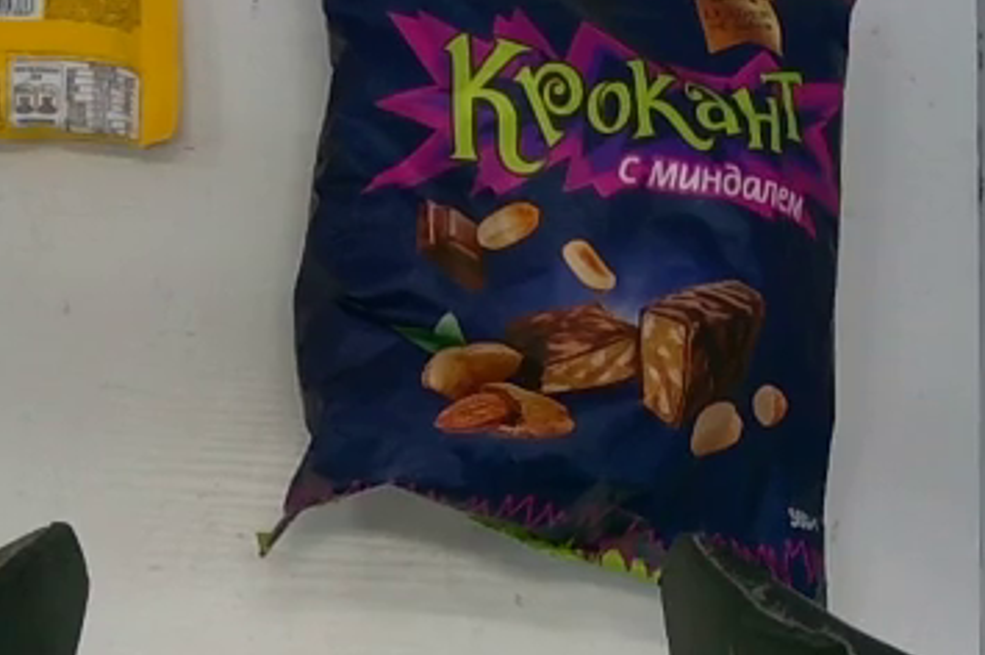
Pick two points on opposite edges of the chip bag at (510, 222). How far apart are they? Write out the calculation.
Physical span ≈ 16.2 cm
Edges: (312, 209), (835, 245)
Apparent span = √((835 − 312)² + (245 − 209)²) = 524 px
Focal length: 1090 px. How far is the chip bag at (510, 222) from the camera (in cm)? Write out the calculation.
Distance from the camera = focal length × physical span / apparent span = 1090 × 16.2 / 524 = 33.7 cm
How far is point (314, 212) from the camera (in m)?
0.332
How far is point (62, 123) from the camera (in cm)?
35.1
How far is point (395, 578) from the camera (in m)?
0.355
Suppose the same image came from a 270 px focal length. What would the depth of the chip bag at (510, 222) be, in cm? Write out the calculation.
Distance from the camera = focal length × physical span / apparent span = 270 × 16.2 / 524 = 8.3 cm
